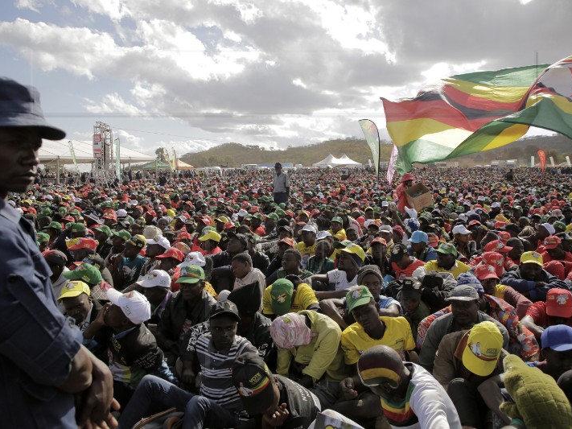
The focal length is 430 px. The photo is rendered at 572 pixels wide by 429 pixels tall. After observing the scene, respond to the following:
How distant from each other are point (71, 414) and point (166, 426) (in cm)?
208

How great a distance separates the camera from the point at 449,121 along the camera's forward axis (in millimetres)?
7681

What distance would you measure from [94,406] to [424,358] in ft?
9.94

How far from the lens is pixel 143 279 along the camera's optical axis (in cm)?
480

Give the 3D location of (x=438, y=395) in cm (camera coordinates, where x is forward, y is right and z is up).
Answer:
(251, 89, -106)

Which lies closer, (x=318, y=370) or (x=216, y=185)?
(x=318, y=370)

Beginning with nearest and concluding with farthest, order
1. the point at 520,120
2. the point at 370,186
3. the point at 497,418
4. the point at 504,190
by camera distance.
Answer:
the point at 497,418
the point at 520,120
the point at 504,190
the point at 370,186

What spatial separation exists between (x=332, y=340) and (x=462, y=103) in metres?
5.95

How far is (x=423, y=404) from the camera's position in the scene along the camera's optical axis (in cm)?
249

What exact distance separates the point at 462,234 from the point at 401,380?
5.62 m

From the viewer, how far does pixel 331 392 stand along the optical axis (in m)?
3.80

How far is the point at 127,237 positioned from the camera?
742 centimetres

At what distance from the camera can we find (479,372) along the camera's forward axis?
10.1ft

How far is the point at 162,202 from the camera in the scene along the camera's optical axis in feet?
51.3

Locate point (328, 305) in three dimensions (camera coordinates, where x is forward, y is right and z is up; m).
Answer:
(4.44, 0.44, -0.94)

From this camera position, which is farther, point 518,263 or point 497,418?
point 518,263

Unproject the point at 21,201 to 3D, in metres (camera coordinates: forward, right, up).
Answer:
(12.91, -8.05, 0.39)

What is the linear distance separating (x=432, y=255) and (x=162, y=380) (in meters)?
4.53

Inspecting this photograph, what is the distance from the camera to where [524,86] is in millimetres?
7608

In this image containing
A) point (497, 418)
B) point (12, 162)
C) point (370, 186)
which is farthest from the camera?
point (370, 186)

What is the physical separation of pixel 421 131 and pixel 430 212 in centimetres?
386

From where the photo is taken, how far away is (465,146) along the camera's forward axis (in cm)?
662

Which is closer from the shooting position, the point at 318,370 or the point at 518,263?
the point at 318,370
